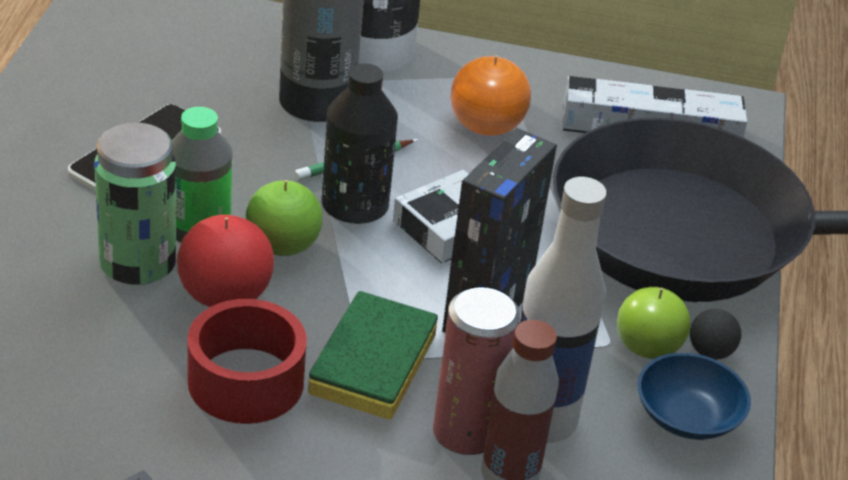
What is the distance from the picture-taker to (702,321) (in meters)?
1.372

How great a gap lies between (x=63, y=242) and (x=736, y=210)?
62.1 cm

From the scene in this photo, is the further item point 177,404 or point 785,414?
point 785,414

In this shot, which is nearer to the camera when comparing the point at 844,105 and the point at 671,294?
the point at 671,294

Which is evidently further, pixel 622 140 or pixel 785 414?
pixel 785 414

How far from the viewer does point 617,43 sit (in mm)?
1960

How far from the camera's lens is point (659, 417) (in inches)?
50.97

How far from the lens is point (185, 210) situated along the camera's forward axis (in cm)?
142.1

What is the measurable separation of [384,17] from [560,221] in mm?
516

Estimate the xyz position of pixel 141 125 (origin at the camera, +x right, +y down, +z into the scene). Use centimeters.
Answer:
(-23.3, -9.4, 135.5)

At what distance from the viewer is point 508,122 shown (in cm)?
157.8

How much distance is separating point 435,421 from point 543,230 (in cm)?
28.7

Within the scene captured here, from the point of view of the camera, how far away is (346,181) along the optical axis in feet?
4.785

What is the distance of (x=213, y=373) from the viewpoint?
4.130 ft

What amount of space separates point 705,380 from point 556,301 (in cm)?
20.9

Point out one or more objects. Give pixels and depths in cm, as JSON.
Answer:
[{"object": "sponge", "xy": [373, 355], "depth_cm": 132.2}, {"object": "bottle", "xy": [570, 298], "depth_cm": 120.8}]

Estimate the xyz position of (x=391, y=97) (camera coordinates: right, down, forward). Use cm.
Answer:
(-3.3, -14.3, 164.7)

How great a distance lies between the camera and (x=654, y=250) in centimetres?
149.2
